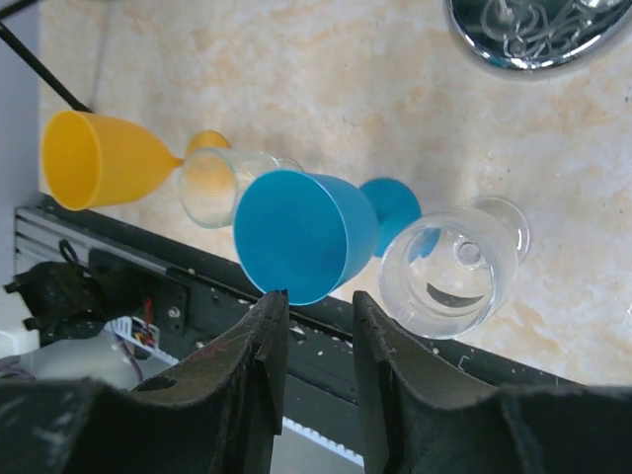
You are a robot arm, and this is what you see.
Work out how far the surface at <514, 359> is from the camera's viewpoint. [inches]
Estimated at 14.2 in.

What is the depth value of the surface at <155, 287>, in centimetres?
Its depth is about 56.5 cm.

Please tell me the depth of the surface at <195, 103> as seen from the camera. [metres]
Depth: 0.505 m.

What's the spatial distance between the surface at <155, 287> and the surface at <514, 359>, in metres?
The distance is about 0.434 m.

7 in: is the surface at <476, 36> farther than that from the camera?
Yes.

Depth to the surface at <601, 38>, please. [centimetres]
29.2 cm or so.

